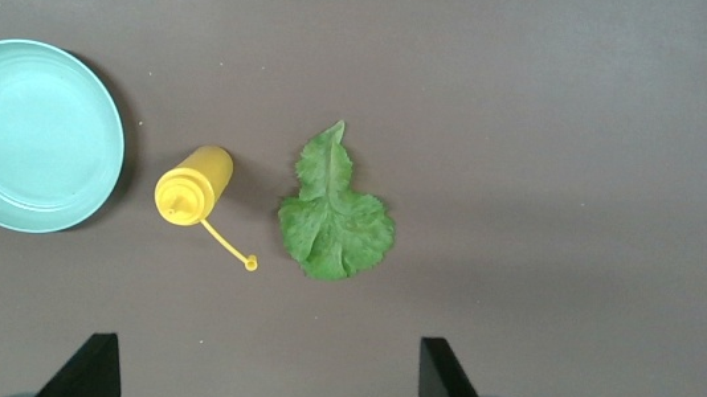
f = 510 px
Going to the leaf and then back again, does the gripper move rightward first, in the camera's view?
Yes

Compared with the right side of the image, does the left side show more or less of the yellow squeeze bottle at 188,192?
More

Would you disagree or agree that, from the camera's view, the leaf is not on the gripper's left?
Agree

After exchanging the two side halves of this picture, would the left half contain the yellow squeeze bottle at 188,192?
No

